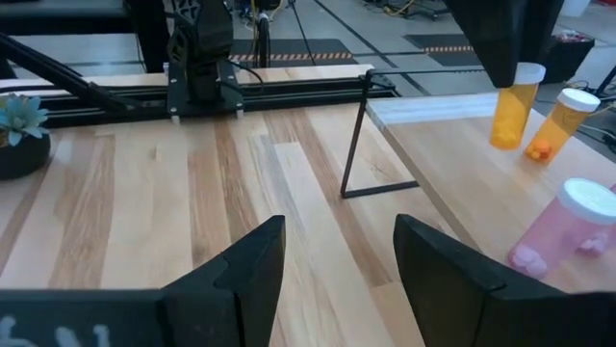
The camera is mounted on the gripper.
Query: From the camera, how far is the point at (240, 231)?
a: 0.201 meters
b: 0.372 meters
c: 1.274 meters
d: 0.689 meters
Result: b: 0.372 meters
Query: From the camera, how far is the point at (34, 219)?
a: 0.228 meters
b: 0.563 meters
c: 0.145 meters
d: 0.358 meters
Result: d: 0.358 meters
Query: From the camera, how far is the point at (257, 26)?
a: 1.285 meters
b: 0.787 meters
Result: a: 1.285 meters
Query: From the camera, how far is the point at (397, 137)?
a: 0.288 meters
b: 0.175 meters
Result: a: 0.288 meters
